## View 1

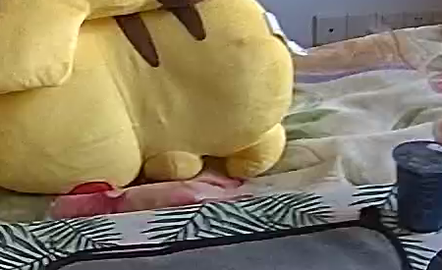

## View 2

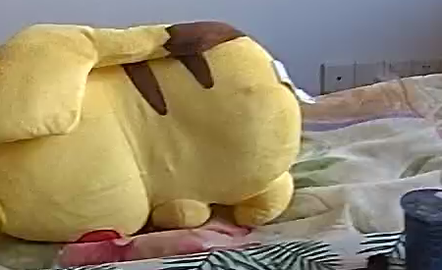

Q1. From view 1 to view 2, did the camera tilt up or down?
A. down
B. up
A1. B. up

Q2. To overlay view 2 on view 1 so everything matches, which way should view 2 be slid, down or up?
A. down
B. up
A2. B. up

